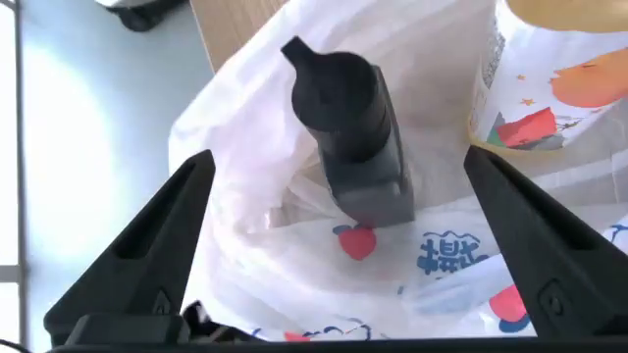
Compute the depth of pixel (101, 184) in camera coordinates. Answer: 139 centimetres
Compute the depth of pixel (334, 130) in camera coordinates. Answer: 11 centimetres
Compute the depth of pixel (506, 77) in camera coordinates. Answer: 14 centimetres
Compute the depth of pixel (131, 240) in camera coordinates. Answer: 8 centimetres
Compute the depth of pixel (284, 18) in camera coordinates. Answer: 15 centimetres
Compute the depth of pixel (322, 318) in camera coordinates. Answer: 19 centimetres
